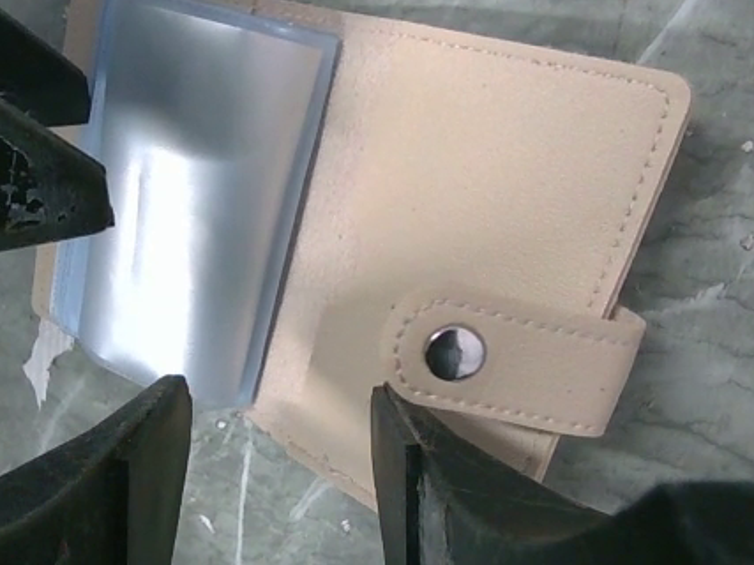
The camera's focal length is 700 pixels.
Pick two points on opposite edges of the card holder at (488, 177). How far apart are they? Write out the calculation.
True span ≈ 10.4 cm
Opposite edges: (301, 460), (386, 20)
Span in pixels = √((386 - 301)² + (460 - 20)²) = 448 px
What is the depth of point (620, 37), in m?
0.14
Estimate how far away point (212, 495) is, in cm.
20.5
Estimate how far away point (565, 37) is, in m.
0.14
